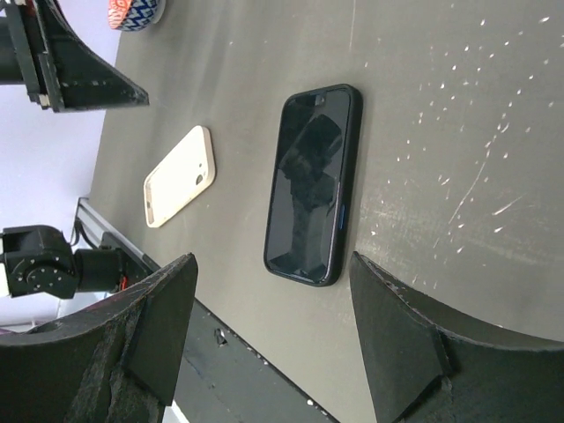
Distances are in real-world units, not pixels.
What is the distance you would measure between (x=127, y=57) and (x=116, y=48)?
98 millimetres

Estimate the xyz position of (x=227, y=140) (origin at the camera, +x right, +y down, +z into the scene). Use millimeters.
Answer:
(-58, -79, 371)

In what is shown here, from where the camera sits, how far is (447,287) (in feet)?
0.652

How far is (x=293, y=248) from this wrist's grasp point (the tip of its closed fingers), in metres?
0.125

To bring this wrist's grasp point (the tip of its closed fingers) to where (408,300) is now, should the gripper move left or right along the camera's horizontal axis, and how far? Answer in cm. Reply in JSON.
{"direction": "right", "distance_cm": 3.9}

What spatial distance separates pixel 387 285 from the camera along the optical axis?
4.15 inches

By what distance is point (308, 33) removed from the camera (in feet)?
0.984

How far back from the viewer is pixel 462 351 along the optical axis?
60mm

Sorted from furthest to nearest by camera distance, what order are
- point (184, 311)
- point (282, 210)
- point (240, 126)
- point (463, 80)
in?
1. point (240, 126)
2. point (282, 210)
3. point (463, 80)
4. point (184, 311)

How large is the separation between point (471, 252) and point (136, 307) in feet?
0.580

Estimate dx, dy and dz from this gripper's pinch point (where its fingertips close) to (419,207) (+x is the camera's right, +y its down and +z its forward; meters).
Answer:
(0.089, -0.024, 0.066)

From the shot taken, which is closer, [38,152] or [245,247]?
[245,247]

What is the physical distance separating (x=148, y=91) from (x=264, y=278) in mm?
392

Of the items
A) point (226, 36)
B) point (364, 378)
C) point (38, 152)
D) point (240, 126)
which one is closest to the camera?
point (364, 378)

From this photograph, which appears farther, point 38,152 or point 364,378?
point 38,152

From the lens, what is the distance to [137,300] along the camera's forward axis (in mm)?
92

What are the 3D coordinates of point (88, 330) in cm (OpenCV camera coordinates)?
(-4.0, 2.4, 7.0)

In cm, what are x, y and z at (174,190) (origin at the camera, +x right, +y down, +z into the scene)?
(-13.7, -3.0, 44.2)

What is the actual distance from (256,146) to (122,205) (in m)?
0.341

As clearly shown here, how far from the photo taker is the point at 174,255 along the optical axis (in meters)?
0.430

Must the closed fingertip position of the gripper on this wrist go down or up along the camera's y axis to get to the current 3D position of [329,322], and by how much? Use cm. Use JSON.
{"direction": "down", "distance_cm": 6.0}

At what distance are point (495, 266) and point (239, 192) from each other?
233mm

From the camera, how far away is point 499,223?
183mm

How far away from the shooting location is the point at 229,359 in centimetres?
32.8

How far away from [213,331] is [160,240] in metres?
0.166

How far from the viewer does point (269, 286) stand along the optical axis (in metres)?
0.303

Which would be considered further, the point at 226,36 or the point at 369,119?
the point at 226,36
